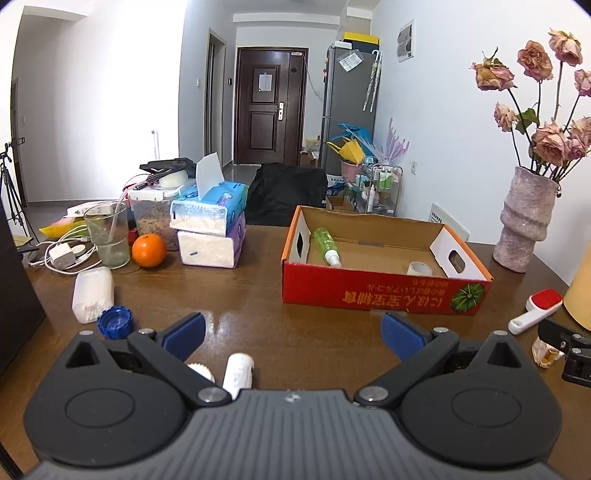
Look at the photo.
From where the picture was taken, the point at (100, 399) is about 4.6 centimeters away.
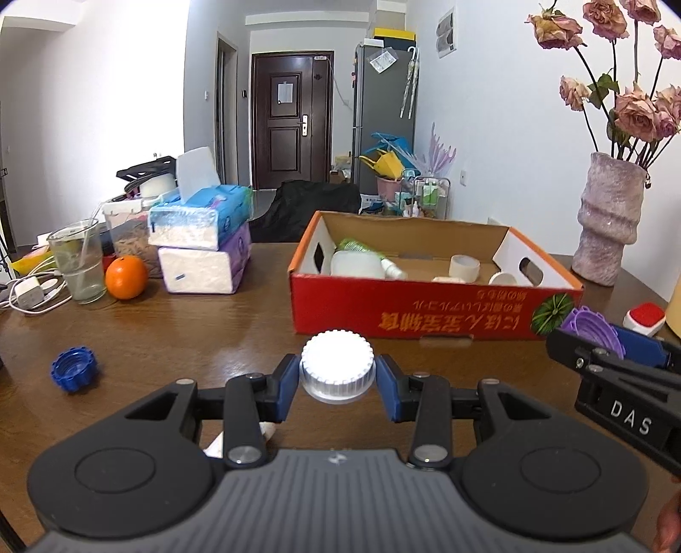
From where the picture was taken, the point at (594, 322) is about 15.6 centimeters away.
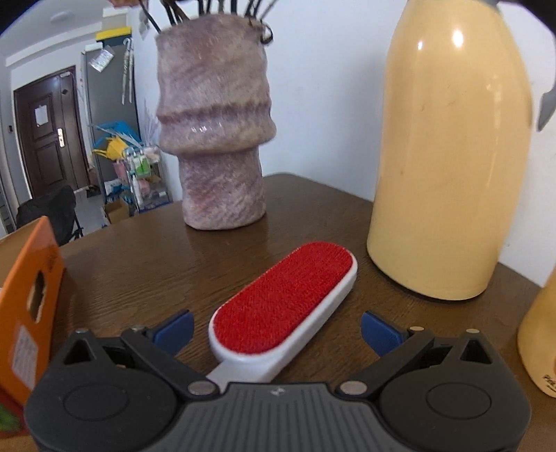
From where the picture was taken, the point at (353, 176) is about 45.4 centimeters away.
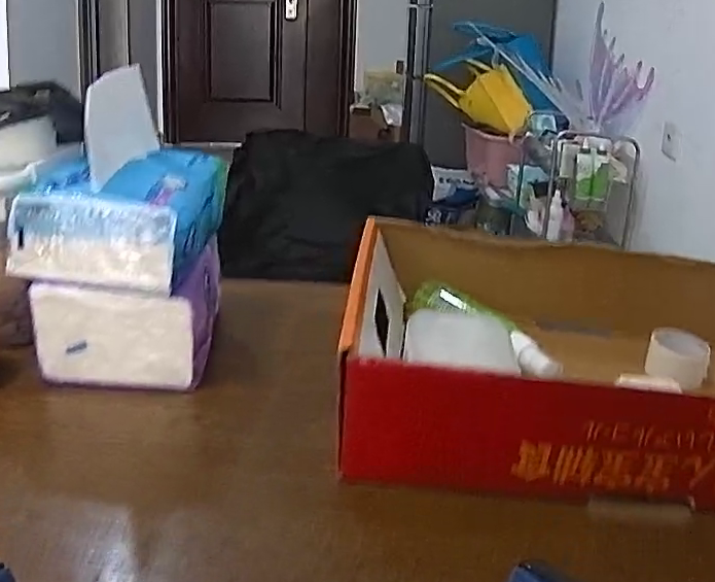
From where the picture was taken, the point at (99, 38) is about 362.9 centimeters away.
